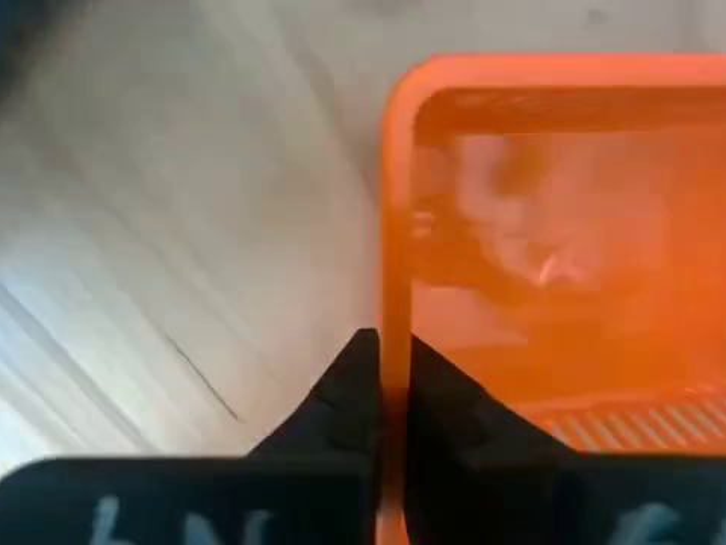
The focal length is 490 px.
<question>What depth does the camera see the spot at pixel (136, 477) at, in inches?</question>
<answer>The spot at pixel (136, 477) sits about 1.3 in away.</answer>
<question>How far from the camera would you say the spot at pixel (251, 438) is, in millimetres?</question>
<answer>Somewhere near 156 mm.</answer>
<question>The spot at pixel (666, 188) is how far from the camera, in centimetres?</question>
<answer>Estimated at 14.5 cm.</answer>
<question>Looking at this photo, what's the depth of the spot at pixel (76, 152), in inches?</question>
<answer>4.5 in from the camera.</answer>
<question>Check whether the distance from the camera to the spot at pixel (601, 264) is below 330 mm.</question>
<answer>yes</answer>
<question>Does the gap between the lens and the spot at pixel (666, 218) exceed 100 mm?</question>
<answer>yes</answer>
